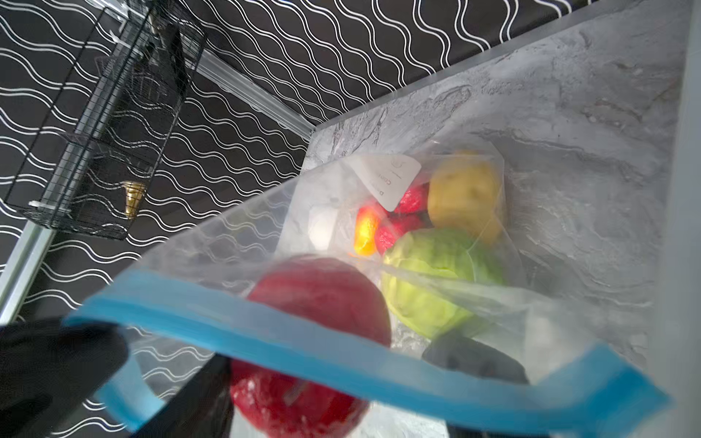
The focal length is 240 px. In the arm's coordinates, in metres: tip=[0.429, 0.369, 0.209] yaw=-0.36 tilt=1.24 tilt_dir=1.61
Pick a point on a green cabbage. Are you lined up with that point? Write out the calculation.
Green cabbage: pixel (428, 280)
Spot straight below the gripper: (335, 351)
Offset right in the picture ≈ -0.008 m (measured parallel to the ground, though from here the point appears right of the landing spot)
Offset up in the picture ≈ 0.050 m
Picture right, in the arm's axes = (cos(yaw), sin(yaw)) = (cos(-0.36), sin(-0.36)) = (0.936, -0.352)
Picture up, in the arm's axes = (-sin(yaw), cos(yaw)) = (0.352, 0.936)
Move = offset right * picture right + offset up * picture up = -0.008 * (0.936, -0.352) + 0.050 * (0.352, 0.936) = (0.010, 0.050) m
New position = tip + move = (0.429, 0.369) + (0.010, 0.050) = (0.439, 0.419) m
Length of the move = sqrt(0.010^2 + 0.050^2) = 0.051 m
Lined up (within 0.02 m)? 0.051 >= 0.02, so no
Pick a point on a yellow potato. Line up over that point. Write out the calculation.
Yellow potato: pixel (463, 201)
Spot straight below the gripper: (335, 351)
Offset right in the picture ≈ 0.022 m
Offset up in the picture ≈ 0.120 m
Picture right, in the arm's axes = (cos(yaw), sin(yaw)) = (cos(-0.36), sin(-0.36)) = (0.936, -0.352)
Picture up, in the arm's axes = (-sin(yaw), cos(yaw)) = (0.352, 0.936)
Move = offset right * picture right + offset up * picture up = 0.022 * (0.936, -0.352) + 0.120 * (0.352, 0.936) = (0.063, 0.105) m
New position = tip + move = (0.429, 0.369) + (0.063, 0.105) = (0.492, 0.474) m
Length of the move = sqrt(0.063^2 + 0.105^2) = 0.122 m
Lined up already (within 0.02 m)? 0.122 >= 0.02, so no
